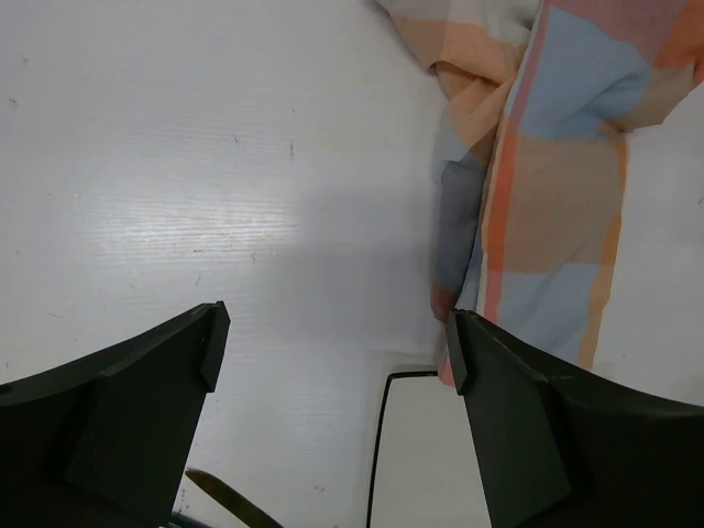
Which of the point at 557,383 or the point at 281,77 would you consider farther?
the point at 281,77

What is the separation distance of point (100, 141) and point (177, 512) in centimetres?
31.9

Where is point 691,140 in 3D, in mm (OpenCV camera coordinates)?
(307, -116, 387)

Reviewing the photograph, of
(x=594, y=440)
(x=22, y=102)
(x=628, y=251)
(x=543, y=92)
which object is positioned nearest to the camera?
(x=594, y=440)

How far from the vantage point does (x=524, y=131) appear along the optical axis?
0.984ft

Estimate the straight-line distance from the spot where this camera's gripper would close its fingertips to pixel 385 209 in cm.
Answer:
22.2

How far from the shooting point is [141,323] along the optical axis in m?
0.36

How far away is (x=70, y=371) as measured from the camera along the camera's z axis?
88 mm

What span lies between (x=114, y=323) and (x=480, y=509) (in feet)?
1.20

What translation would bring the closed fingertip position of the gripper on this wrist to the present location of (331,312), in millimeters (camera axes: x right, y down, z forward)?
(-11, 21, 219)

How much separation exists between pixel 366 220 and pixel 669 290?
29.3 cm

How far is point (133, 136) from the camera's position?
1.120 feet

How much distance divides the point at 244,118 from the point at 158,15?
3.96 inches

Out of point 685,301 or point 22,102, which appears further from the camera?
point 685,301

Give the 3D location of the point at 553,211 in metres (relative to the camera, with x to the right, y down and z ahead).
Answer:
(0.150, -0.042, 0.320)

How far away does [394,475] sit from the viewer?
0.39 m

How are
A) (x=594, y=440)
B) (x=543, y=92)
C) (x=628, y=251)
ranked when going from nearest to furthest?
(x=594, y=440) < (x=543, y=92) < (x=628, y=251)

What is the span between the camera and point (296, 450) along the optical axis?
37.9 centimetres

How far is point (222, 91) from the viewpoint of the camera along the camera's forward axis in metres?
0.34

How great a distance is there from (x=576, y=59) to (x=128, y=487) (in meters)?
0.35

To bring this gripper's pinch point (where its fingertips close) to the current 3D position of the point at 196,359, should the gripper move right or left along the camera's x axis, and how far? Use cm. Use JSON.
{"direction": "left", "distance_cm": 4.1}

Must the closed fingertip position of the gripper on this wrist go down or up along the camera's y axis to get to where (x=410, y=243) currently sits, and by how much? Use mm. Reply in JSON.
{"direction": "up", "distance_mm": 37}

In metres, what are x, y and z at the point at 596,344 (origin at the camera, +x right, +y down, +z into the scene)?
(0.216, 0.068, 0.378)

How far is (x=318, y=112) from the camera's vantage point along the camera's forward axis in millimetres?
353

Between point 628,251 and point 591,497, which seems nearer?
point 591,497

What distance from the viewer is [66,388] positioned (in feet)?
0.25

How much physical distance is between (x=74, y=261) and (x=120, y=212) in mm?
54
